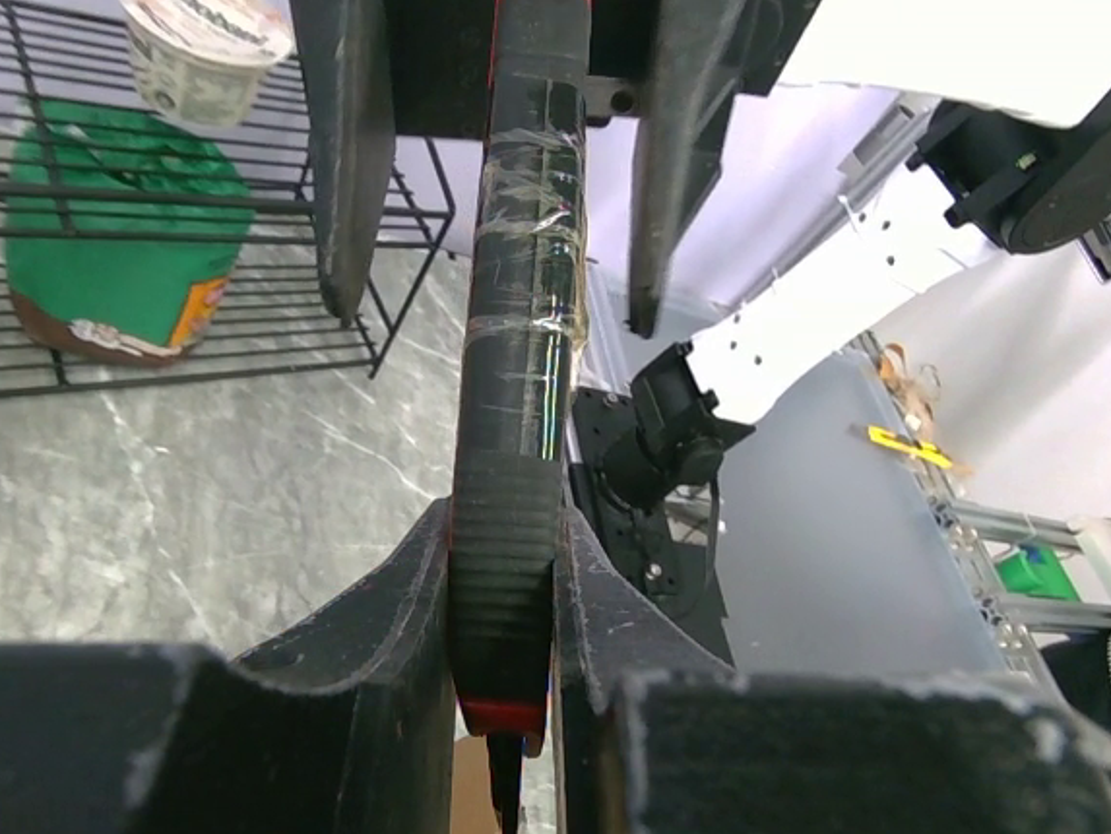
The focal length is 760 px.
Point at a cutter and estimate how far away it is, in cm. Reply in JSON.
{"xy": [528, 311], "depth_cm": 11.5}
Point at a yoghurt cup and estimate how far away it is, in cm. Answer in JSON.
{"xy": [198, 28], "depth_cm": 42.8}
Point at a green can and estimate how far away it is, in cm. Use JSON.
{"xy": [121, 233], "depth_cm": 39.3}
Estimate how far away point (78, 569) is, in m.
0.416
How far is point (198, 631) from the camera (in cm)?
42.9
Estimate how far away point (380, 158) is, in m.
0.168
